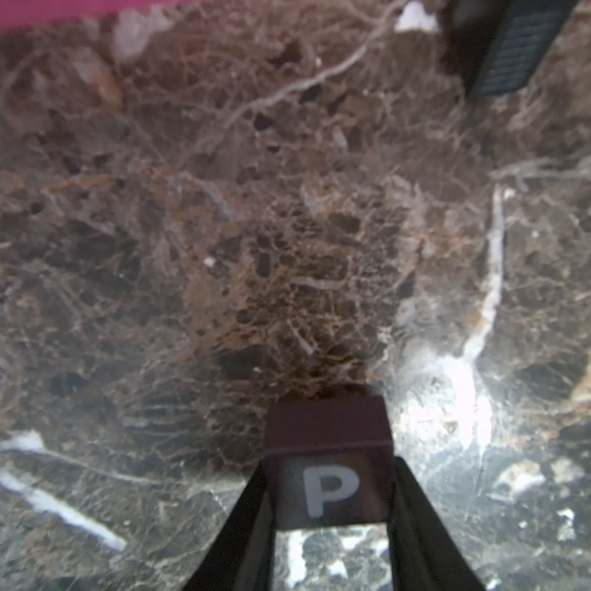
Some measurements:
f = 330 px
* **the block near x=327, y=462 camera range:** 8cm.
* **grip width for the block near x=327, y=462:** 3cm.
